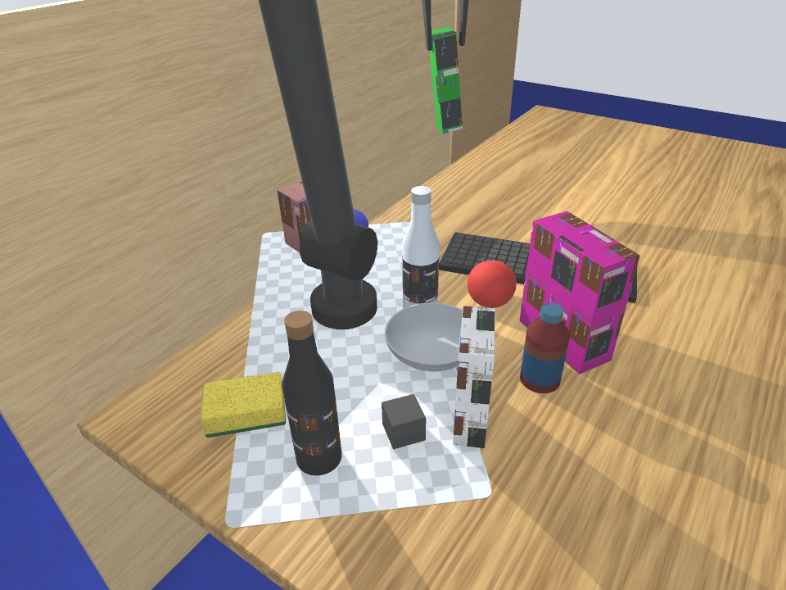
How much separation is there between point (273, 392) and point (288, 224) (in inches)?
17.72

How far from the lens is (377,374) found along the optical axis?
2.885 feet

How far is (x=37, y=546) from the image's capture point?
166.6cm

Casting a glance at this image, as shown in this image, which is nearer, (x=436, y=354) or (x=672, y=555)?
(x=672, y=555)

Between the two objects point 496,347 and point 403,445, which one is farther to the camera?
point 496,347

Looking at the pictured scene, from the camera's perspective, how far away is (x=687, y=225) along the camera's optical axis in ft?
4.013

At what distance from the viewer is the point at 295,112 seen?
741 millimetres

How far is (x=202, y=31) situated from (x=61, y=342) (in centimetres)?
66.7

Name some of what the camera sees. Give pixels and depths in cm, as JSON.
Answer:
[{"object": "bottle", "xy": [545, 351], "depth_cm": 79.3}, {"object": "box", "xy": [579, 284], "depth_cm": 80.9}]

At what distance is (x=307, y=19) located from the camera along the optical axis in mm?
668

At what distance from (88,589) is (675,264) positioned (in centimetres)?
168.1

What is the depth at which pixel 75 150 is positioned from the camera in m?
1.011

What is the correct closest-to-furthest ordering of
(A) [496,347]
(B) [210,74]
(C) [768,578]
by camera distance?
1. (C) [768,578]
2. (A) [496,347]
3. (B) [210,74]

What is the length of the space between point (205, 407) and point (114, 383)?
0.576 m

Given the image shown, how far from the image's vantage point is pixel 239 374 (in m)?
0.886

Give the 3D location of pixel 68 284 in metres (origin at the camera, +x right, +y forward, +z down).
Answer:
(-0.610, 1.080, -0.019)

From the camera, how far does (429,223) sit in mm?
889

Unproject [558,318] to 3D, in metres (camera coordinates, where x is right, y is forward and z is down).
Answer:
(0.224, 0.778, 0.032)
